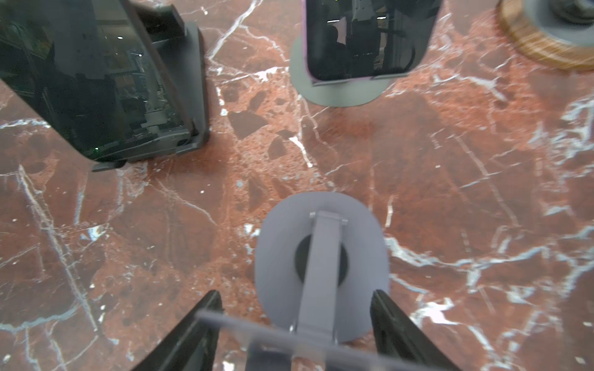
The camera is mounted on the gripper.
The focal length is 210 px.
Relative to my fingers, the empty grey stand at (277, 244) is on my left.
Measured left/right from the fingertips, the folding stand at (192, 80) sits eight centimetres to the left.
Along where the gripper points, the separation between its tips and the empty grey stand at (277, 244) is four centimetres.
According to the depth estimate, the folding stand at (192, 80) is seventeen centimetres from the camera.
